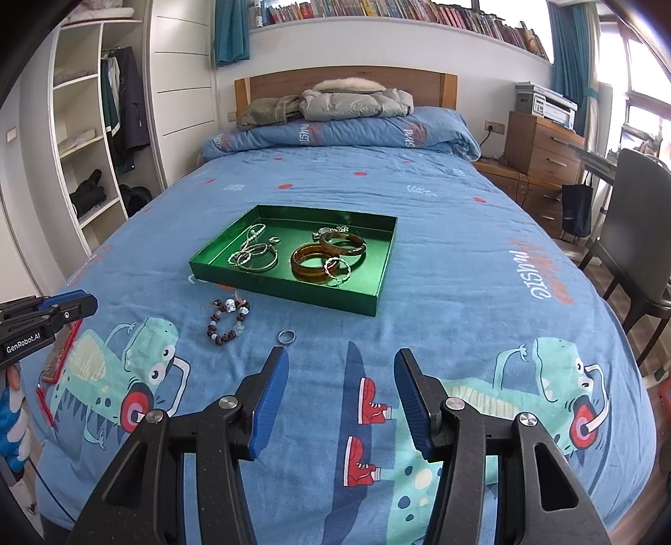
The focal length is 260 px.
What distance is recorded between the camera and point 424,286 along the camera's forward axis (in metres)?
0.355

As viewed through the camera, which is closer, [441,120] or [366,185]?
[366,185]

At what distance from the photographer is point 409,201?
609 mm

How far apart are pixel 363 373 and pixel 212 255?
1.073 ft

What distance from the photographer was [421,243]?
1.462 ft

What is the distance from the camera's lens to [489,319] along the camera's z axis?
302 mm

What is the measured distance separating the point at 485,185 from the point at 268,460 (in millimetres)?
1002

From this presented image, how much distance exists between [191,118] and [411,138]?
4.802 ft

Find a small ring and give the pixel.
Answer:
[286,336]

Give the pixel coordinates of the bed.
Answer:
(461, 252)

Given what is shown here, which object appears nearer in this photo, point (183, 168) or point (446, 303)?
point (446, 303)

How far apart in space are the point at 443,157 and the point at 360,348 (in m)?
1.181

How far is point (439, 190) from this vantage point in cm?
69.4

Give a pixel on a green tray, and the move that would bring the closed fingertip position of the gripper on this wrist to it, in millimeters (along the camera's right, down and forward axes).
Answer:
[273,285], offset (-91, -37, 203)

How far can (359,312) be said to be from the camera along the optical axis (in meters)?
0.316

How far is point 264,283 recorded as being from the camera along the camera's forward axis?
336 mm

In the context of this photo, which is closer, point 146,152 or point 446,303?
point 446,303

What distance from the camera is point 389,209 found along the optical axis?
0.567 m

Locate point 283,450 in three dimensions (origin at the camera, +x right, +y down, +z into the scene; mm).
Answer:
(-53, 149, 197)

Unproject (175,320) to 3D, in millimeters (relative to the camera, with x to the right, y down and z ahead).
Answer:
(-240, 49, 315)

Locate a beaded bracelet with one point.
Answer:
(227, 321)
